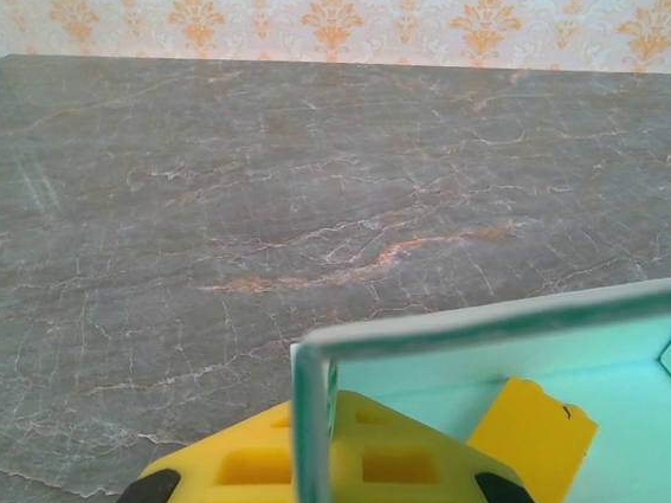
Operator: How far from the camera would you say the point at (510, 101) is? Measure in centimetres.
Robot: 38.9cm
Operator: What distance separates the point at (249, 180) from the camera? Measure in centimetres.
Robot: 30.9cm
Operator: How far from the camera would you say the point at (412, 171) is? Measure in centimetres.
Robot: 31.3cm
